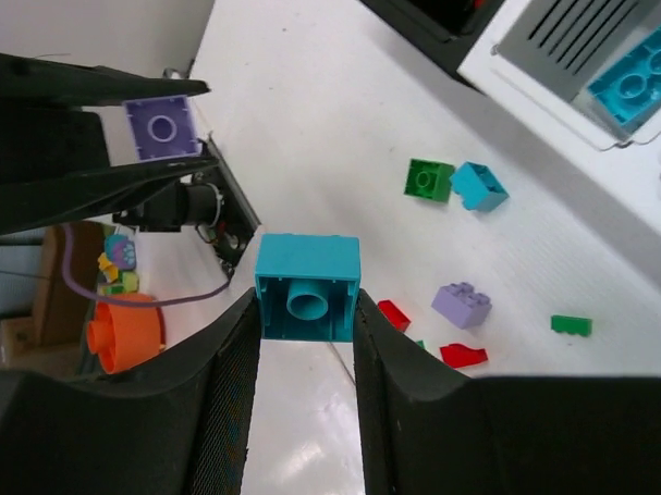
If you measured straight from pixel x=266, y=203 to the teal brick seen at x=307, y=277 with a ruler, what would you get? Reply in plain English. About 0.451 m apart.
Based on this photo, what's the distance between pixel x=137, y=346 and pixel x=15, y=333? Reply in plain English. The distance is about 3.187 m.
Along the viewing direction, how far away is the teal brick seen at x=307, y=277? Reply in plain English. Around 0.128 m.
